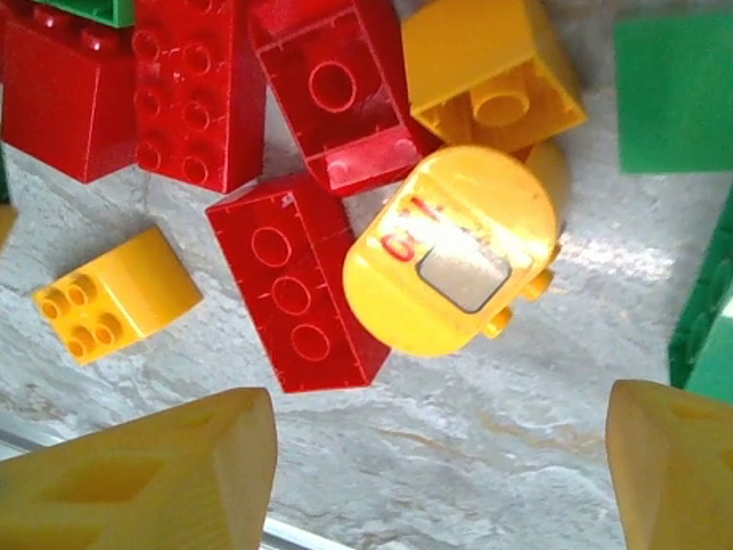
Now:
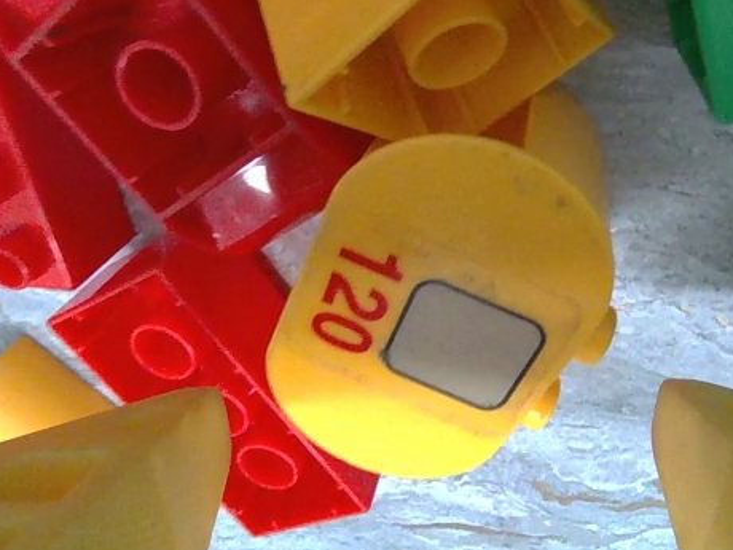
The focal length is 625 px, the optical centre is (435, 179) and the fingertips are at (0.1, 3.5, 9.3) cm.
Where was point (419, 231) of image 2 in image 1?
[457, 197]
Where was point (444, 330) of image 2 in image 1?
[455, 258]
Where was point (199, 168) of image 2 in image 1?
[339, 136]
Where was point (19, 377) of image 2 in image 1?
[140, 255]
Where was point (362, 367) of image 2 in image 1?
[403, 271]
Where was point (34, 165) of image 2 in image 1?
[232, 112]
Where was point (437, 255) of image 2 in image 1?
[463, 213]
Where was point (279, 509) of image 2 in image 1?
[308, 375]
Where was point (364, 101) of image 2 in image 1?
[446, 121]
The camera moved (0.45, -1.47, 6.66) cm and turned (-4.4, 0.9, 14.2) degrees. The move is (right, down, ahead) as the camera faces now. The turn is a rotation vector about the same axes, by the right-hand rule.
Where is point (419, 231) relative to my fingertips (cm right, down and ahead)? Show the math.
In image 1: (457, 197)
Lens distortion: small
With the camera's turn undone = (457, 197) rotated by (4.4, -0.9, -14.2) degrees = (445, 145)
Parallax in y = 145 - 231 = -86 px
Pixels from centre = 145 - 179 = -34 px
Depth = (focal length * move down - pixels from centre * move ahead) / parallax = (625 * (-1.47) - (-34) * 6.66) / (-86) = (-918.75 - (-226.44)) / (-86) = -692.31 / (-86) = 8.1 cm
Right of the camera = (x - centre x) * depth / focal length = (419 - 435) * 8.1 / 625 = -0.2 cm
Down from the camera = (y - centre y) * depth / focal length = (231 - 179) * 8.1 / 625 = 0.7 cm
Offset = (right, down, depth) - fingertips = (-0.2, 0.7, 8.1) - (0.1, 3.5, 9.3) = (-0.3, -2.8, -1.2) cm
If I closed now, would that point be between the fingertips? no
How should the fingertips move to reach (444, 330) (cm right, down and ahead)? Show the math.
In image 1: (455, 258)
Lens distortion: small
With the camera's turn undone = (455, 258) rotated by (4.4, -0.9, -14.2) degrees = (458, 204)
Parallax in y = 204 - 330 = -126 px
Pixels from centre = 204 - 179 = 25 px
Depth = (focal length * move down - pixels from centre * move ahead) / parallax = (625 * (-1.47) - 25 * 6.66) / (-126) = (-918.75 - 166.5) / (-126) = -1085.25 / (-126) = 8.6 cm
Right of the camera = (x - centre x) * depth / focal length = (444 - 435) * 8.6 / 625 = 0.1 cm
Down from the camera = (y - centre y) * depth / focal length = (330 - 179) * 8.6 / 625 = 2.1 cm
Offset = (right, down, depth) - fingertips = (0.1, 2.1, 8.6) - (0.1, 3.5, 9.3) = (0.0, -1.4, -0.7) cm
If I closed now, would that point be between the fingertips? maybe
